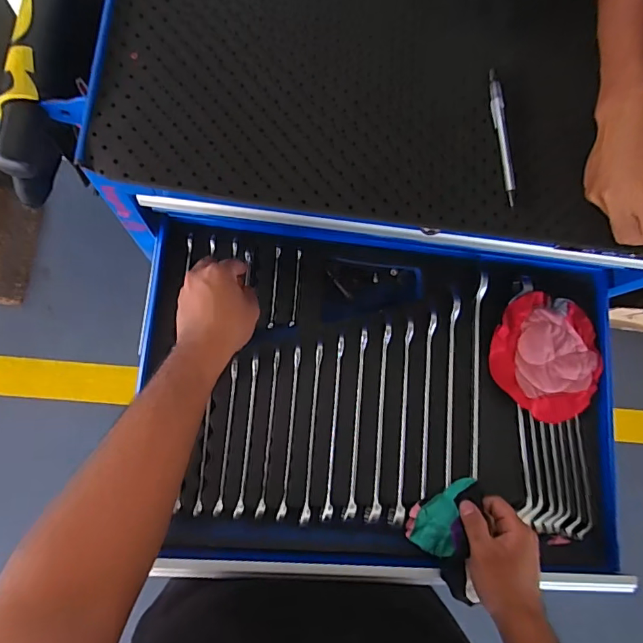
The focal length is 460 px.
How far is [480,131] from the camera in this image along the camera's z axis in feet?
1.567

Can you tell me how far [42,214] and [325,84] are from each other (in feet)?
4.000

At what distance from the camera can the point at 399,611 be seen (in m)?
0.462

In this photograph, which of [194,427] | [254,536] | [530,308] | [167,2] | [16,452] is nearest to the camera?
[194,427]

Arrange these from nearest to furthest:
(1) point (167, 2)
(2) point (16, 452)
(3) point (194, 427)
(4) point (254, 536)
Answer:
(3) point (194, 427), (1) point (167, 2), (4) point (254, 536), (2) point (16, 452)

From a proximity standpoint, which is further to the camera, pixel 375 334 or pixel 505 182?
pixel 375 334

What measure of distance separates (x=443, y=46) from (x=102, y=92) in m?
0.345

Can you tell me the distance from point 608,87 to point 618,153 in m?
0.080

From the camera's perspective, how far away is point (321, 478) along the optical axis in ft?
1.795

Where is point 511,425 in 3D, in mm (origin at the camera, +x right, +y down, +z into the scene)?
(243, 133, 591)

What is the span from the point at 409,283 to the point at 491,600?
1.205 feet

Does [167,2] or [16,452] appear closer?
[167,2]

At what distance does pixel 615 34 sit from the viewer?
1.544 ft

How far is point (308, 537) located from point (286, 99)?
473 mm

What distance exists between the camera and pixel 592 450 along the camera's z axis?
1.961ft

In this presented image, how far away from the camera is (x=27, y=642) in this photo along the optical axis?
0.856 ft

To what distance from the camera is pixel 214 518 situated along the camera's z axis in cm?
52.4

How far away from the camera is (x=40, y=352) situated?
51.92 inches

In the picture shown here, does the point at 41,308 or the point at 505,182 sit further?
the point at 41,308

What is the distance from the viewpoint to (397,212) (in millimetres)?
448

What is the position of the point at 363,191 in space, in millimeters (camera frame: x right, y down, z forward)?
(41, -126, 448)

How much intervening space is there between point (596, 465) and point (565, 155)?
1.274 feet

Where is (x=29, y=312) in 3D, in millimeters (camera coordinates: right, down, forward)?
(-830, -25, 1316)
